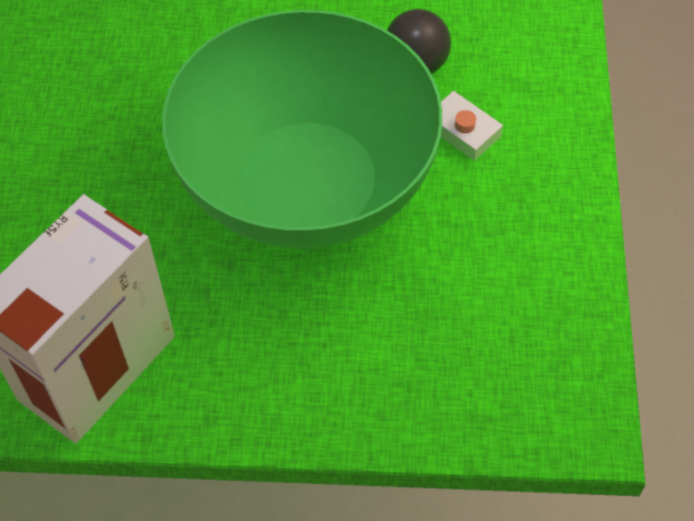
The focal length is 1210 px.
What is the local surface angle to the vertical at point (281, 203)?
about 90 degrees
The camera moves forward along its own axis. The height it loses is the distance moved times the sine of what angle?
about 58 degrees
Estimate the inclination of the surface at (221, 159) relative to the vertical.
about 46 degrees
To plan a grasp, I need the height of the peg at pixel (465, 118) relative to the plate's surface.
about 0.01 metres
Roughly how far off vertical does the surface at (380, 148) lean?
about 49 degrees
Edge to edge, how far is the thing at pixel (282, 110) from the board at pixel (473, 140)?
about 0.04 metres
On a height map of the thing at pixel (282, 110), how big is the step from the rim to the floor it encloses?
about 0.09 metres
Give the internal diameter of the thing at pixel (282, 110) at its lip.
about 0.24 metres
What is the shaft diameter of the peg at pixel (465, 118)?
about 0.02 metres
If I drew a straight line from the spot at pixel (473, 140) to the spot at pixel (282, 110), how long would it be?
about 0.19 metres
